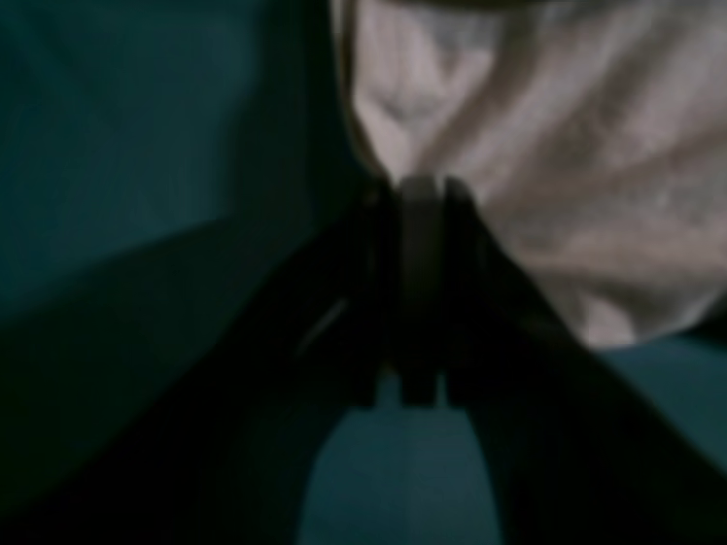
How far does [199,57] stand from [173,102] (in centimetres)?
1.1

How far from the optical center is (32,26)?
116mm

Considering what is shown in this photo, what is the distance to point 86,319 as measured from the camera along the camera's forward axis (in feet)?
0.402

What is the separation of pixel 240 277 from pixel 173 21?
5.6 cm

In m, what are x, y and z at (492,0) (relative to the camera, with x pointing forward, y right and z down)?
(0.109, 0.027, -0.058)

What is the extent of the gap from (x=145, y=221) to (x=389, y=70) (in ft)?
0.203

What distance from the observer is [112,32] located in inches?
4.54

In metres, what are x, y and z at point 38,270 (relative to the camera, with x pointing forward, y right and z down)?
(0.122, -0.070, -0.001)

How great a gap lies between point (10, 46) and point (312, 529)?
0.126 meters

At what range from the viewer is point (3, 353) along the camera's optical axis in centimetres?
12.4

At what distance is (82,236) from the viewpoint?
120 mm

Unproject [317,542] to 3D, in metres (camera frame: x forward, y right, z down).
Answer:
(0.128, -0.011, 0.064)

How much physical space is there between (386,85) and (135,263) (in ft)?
0.219

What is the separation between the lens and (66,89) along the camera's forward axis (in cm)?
11.7

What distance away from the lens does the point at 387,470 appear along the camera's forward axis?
0.126 m

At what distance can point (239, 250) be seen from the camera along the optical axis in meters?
0.120

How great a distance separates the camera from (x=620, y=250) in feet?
0.368

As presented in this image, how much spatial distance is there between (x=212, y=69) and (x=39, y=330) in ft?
0.226
